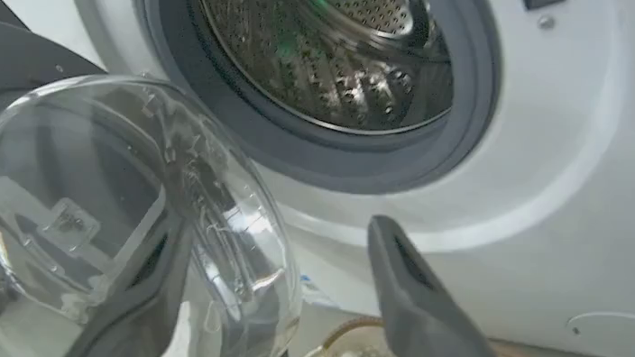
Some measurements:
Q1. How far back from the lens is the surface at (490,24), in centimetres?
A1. 29.9 centimetres

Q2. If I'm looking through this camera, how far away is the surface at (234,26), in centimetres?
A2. 54.7 centimetres

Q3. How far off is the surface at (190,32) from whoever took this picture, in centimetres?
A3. 48.0 centimetres

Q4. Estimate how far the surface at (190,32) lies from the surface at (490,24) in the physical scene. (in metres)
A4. 0.312 metres

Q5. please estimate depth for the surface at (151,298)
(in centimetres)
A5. 8.4 centimetres

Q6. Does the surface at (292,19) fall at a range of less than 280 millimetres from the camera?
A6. No

